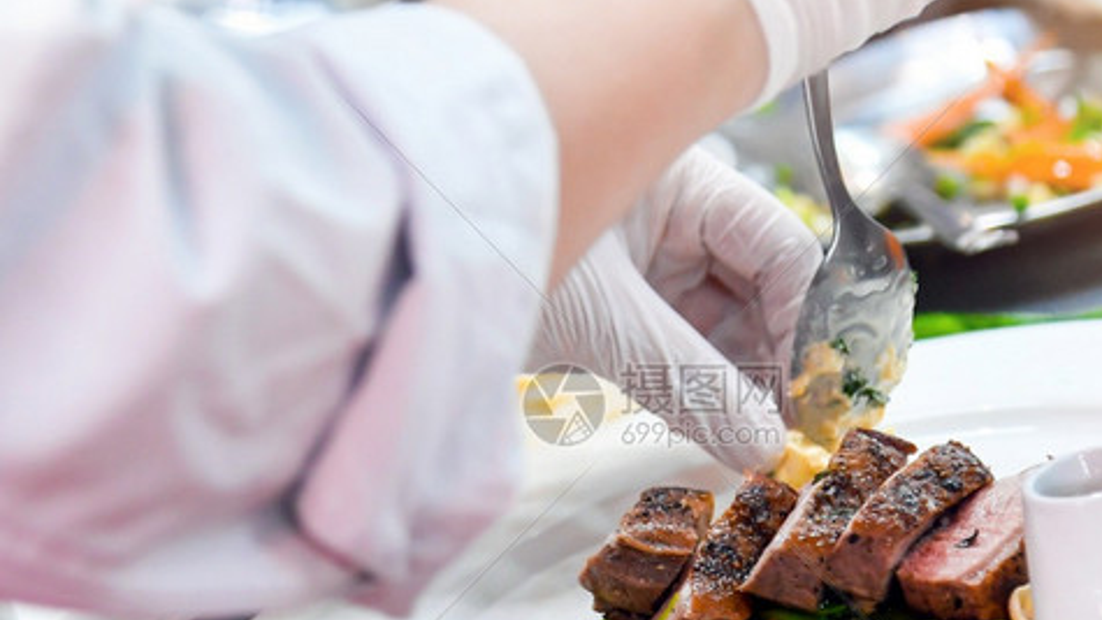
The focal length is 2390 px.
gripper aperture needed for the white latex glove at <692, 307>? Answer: 3.0 in.
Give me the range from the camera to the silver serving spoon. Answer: 26.8 in.
